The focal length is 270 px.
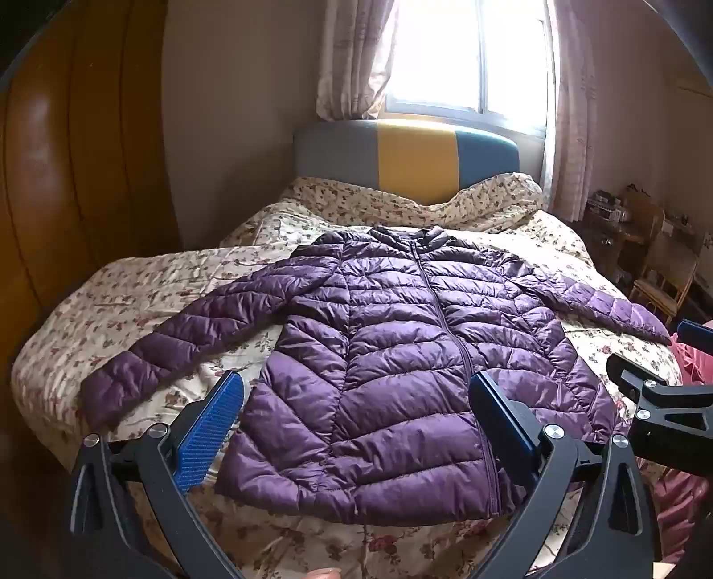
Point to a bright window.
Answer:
(468,54)

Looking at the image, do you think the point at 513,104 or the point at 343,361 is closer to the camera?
the point at 343,361

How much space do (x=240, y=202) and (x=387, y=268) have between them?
4.413 ft

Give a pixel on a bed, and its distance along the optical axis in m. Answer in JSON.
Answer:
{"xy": [134, 290], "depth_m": 0.494}

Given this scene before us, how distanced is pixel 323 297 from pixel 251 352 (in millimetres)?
132

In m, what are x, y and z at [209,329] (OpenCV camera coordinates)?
(-0.202, 0.043, 0.340)

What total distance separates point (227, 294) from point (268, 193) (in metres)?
1.246

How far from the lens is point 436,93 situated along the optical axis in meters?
1.194

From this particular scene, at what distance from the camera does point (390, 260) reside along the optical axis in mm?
531

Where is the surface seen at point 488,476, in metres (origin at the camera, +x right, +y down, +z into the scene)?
(0.110, 0.148, 0.174)

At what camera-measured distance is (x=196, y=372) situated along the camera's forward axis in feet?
1.000

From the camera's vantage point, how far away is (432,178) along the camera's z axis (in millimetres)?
1106

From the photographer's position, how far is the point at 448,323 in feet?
1.282

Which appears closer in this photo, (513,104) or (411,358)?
(411,358)

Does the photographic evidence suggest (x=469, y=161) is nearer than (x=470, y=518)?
No

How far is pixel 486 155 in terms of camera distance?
1.084 m

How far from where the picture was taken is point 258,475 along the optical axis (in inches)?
7.30

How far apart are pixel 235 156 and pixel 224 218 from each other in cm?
39.9

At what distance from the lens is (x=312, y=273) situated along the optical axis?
44.2 cm
